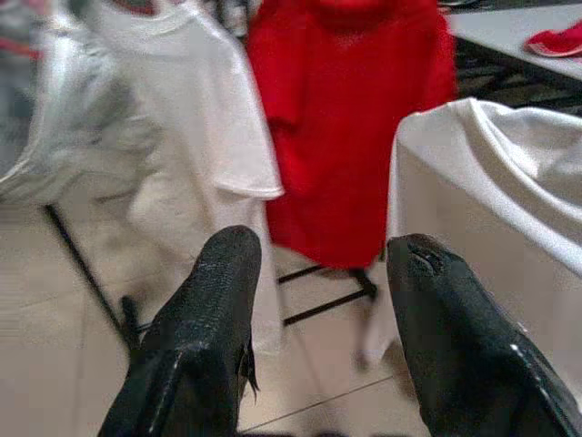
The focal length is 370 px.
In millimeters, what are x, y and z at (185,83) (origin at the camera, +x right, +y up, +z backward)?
(-143, 182, -478)

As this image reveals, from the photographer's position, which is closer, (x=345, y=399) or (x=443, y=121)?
(x=443, y=121)

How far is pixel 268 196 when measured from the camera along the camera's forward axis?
1.749ft

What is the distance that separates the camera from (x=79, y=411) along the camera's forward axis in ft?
2.696

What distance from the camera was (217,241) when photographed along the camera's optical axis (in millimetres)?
89

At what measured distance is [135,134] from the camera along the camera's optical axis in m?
0.508

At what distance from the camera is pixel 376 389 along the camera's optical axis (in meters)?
0.855

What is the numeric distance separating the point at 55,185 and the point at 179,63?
23.3 cm

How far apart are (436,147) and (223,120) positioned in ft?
0.865

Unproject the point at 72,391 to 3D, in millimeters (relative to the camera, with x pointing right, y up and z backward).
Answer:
(-518, -392, -853)

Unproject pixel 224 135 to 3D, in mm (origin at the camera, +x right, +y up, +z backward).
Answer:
(-93, 114, -484)

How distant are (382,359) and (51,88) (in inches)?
33.49

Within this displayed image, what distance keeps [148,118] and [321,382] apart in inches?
27.10

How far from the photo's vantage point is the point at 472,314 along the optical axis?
6.3 centimetres

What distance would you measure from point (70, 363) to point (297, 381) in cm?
56.0

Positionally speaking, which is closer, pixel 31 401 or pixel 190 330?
pixel 190 330

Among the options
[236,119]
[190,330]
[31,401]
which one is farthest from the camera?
[31,401]

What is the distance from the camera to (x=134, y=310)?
3.258 ft

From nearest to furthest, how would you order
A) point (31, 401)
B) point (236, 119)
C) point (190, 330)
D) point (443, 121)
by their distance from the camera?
point (190, 330) → point (443, 121) → point (236, 119) → point (31, 401)

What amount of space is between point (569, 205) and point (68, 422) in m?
0.991

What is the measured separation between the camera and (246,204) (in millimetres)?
563

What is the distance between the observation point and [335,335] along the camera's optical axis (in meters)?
0.953
